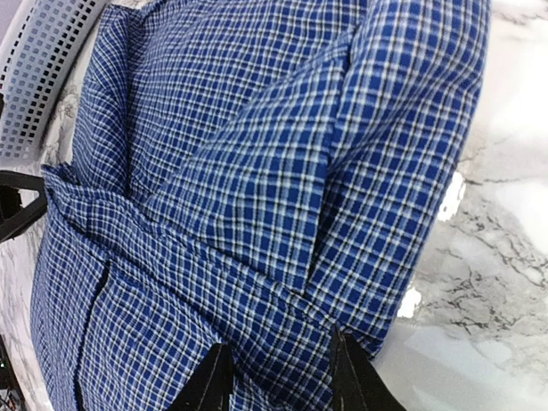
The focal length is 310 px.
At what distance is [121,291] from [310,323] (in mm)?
99

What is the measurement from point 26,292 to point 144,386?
34.7 centimetres

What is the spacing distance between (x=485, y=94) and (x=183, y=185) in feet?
0.43

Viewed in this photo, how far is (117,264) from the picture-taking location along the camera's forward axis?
0.15 meters

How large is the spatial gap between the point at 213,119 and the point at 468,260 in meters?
0.13

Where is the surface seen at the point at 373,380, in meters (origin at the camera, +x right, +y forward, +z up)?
(0.026, 0.068, -0.045)

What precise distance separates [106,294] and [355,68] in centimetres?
15.8

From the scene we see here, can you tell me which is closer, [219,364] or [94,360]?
[219,364]

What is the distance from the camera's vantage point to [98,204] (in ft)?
0.53

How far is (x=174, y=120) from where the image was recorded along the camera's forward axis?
163 mm

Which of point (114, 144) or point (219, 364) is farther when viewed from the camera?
point (114, 144)

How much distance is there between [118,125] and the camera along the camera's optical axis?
187mm

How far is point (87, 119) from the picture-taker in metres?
0.19

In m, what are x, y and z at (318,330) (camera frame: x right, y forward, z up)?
(0.016, 0.101, -0.044)

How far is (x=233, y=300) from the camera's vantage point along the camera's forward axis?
11.4 centimetres

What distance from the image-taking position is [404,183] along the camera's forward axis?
9.7cm

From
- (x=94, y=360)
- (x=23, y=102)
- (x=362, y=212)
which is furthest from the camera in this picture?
(x=23, y=102)

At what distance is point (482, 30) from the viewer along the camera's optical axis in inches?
3.15

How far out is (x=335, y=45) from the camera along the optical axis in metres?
0.10

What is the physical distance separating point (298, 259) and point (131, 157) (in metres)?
0.14

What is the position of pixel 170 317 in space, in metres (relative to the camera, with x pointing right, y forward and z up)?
(-0.046, 0.126, -0.050)

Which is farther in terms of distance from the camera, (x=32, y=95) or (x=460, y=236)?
(x=32, y=95)

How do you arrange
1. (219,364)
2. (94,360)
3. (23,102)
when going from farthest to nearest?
(23,102) > (94,360) > (219,364)
